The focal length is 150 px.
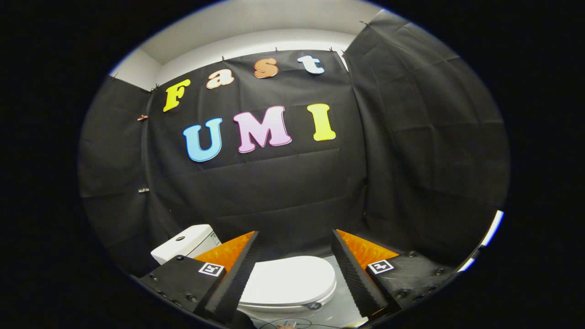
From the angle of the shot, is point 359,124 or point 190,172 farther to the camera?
point 359,124

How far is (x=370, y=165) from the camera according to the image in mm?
1067

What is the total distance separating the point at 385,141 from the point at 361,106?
0.422 metres

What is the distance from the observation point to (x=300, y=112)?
1.061 m

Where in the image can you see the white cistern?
[187, 242]

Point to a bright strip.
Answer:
(491, 232)

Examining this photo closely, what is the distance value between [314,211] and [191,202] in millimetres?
934

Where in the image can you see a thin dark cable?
[292,323]

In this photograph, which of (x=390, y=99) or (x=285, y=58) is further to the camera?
(x=285, y=58)

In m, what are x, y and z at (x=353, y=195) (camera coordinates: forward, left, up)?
(1.108, -0.449, -0.224)

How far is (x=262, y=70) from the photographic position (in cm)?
109.8

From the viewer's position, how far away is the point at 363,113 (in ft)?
3.545

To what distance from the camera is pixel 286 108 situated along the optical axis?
105.4cm

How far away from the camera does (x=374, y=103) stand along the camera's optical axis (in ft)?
3.161

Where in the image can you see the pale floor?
[336,310]

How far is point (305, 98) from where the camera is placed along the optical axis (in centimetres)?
109.0

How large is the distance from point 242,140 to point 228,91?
0.590 meters

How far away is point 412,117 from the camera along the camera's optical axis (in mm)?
669

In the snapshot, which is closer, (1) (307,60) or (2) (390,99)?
(2) (390,99)

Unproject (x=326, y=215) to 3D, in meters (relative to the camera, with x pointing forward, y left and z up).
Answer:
(1.052, -0.216, -0.386)

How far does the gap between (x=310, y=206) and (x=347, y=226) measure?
0.406 meters
